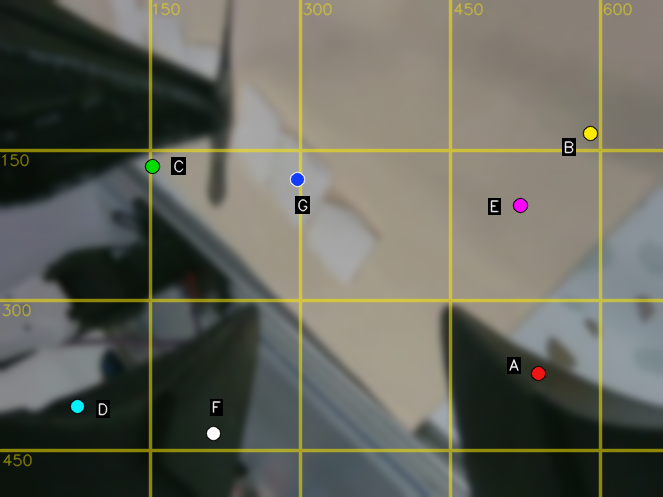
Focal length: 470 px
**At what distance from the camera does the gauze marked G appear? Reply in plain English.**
Looks like 33.4 centimetres.

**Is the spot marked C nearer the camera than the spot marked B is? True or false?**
False.

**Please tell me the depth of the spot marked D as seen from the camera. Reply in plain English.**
About 7.0 centimetres.

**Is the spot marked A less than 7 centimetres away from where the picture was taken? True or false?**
False.

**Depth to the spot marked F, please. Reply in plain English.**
The spot marked F sits about 9.9 centimetres away.

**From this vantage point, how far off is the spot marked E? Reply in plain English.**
Looks like 21.7 centimetres.

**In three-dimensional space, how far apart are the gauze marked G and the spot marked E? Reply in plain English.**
Close to 16.5 centimetres.

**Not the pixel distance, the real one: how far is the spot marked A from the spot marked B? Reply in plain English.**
Roughly 13.3 centimetres.

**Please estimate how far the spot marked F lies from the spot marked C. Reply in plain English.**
It's about 49.0 centimetres.

